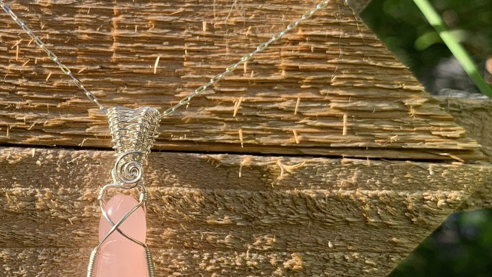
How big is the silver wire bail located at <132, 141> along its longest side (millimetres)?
16 mm
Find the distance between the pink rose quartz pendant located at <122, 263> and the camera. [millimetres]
183 mm
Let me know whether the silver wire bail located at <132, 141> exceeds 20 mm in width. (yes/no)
No
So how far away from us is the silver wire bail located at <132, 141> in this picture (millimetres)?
184 mm
